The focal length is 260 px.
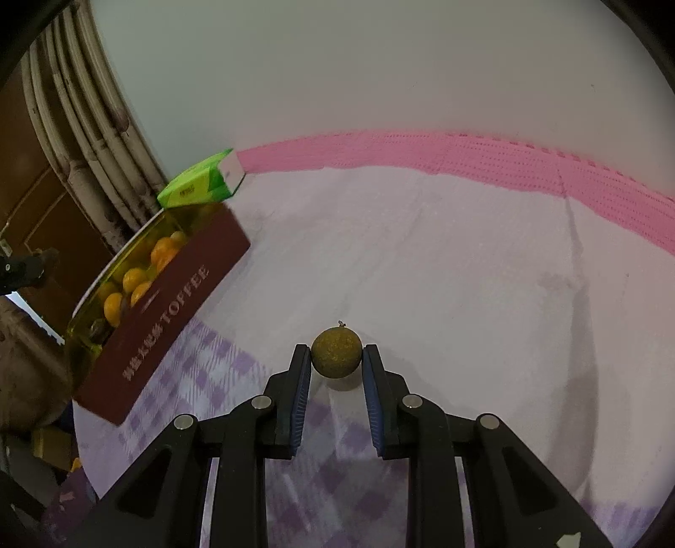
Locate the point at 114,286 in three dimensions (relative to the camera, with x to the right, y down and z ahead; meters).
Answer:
(-0.300, 0.001, 0.255)

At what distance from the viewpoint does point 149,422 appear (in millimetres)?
136

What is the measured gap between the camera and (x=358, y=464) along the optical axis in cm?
10.0

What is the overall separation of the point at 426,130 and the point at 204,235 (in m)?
0.349

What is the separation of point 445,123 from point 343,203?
0.764 ft

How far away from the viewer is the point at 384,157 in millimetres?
301

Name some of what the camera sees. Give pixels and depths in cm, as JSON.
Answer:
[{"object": "small round brown longan", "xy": [336, 352], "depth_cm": 11.0}, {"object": "cloth", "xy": [422, 253], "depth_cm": 17.6}, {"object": "green box", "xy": [203, 186], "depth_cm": 34.1}, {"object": "tray", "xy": [169, 291], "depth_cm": 17.6}]

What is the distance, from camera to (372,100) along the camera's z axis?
340mm

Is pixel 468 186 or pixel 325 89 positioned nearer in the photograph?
pixel 468 186

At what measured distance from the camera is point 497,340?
0.391ft

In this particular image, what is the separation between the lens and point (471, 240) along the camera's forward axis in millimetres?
170

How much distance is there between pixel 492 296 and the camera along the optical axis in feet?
0.449

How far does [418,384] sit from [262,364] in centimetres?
9.0

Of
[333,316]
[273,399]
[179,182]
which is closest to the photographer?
[273,399]

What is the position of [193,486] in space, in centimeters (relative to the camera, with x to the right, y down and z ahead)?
(-3.7, 5.2, 4.4)

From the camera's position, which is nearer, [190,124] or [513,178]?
[513,178]

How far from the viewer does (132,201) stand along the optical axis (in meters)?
0.865

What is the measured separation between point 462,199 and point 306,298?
0.524ft
